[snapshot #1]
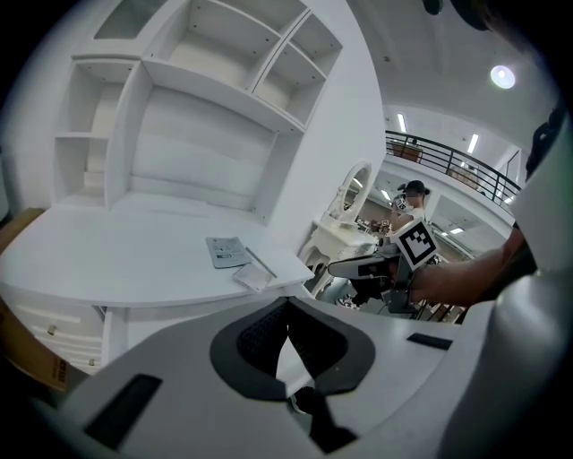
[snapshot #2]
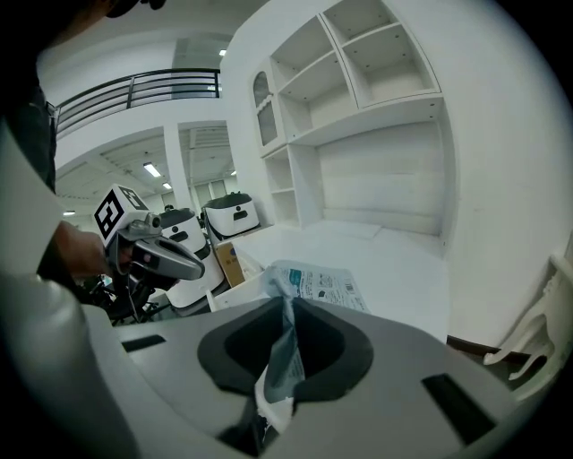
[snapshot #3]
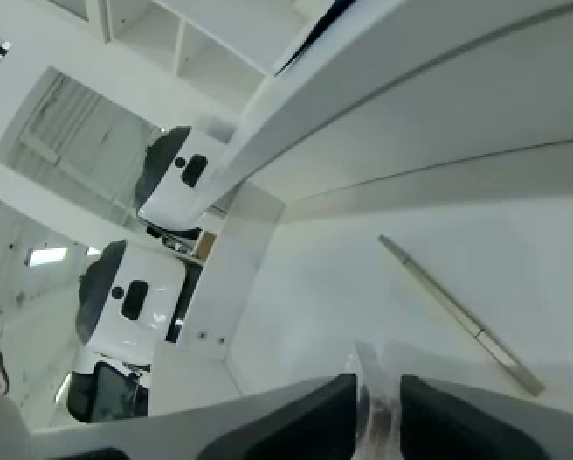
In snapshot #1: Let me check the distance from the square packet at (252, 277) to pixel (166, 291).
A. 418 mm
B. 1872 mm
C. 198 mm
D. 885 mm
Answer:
C
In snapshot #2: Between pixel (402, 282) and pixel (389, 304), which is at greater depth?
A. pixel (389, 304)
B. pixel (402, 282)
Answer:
B
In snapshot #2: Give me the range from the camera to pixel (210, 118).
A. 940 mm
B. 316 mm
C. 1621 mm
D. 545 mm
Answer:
C
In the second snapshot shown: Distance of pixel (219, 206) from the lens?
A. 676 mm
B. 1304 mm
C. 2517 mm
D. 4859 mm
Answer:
B
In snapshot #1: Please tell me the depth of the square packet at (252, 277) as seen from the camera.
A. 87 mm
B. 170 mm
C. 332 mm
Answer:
C
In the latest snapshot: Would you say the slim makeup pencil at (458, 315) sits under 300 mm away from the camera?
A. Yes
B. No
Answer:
A
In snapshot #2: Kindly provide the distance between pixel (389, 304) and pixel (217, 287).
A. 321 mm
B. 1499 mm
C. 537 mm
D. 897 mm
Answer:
B
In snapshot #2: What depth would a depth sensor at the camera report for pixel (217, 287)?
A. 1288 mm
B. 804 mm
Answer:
A
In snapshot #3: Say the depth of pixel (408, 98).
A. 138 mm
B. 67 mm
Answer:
A
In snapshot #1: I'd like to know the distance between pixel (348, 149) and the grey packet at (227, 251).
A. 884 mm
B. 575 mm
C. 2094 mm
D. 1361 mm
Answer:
D
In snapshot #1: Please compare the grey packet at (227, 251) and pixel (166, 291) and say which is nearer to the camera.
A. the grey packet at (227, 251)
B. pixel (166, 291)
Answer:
B
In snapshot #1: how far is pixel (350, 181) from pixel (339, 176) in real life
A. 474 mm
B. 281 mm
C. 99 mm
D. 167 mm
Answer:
D
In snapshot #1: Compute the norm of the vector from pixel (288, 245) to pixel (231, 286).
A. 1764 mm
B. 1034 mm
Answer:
B
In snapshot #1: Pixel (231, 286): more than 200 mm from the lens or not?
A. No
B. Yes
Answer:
B
